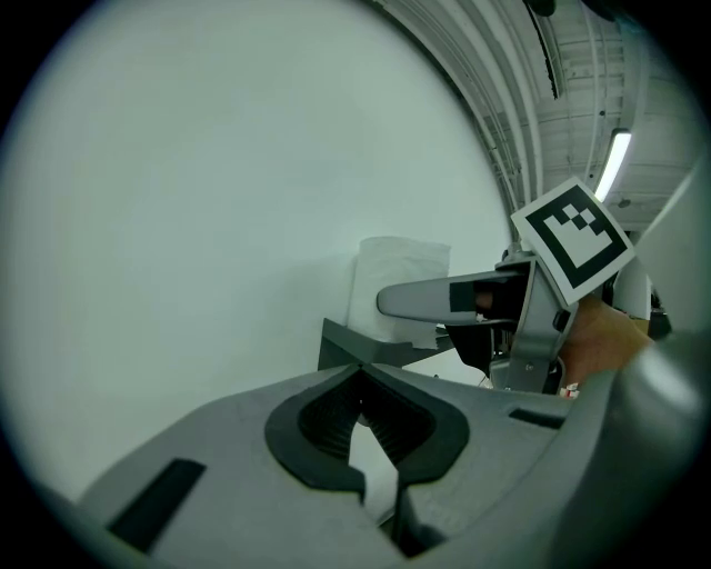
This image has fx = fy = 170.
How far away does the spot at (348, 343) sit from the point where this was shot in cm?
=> 15 cm
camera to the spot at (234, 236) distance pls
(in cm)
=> 13 cm
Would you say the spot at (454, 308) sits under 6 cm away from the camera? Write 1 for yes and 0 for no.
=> 0
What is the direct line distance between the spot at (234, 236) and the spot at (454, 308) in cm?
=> 18 cm
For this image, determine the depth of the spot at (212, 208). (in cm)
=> 11 cm
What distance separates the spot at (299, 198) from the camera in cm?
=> 16 cm
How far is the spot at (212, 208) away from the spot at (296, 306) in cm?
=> 12 cm
